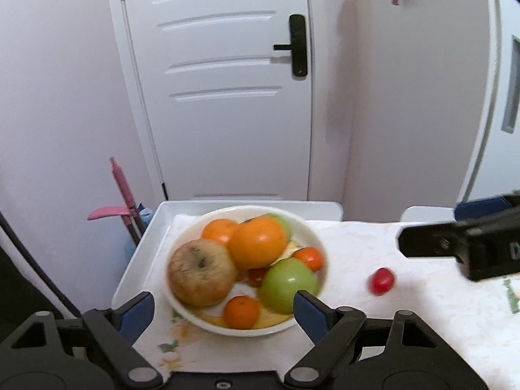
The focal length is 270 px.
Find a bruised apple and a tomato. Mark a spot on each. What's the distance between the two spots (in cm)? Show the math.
Bruised apple: at (201, 268), depth ~ 27.1 cm
Tomato: at (381, 281), depth ~ 27.8 cm
Gap across the image ~ 20.7 cm
Depth gap = 27.8 - 27.1 = 0.7 cm
Distance = sqrt(gap across the image**2 + depth gap**2) = sqrt(20.7**2 + 0.7**2) = 20.7 cm
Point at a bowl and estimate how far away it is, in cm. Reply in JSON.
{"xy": [303, 237], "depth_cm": 35.0}
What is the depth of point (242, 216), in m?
0.39
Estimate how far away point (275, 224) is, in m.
0.28
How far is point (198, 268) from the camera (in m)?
0.27
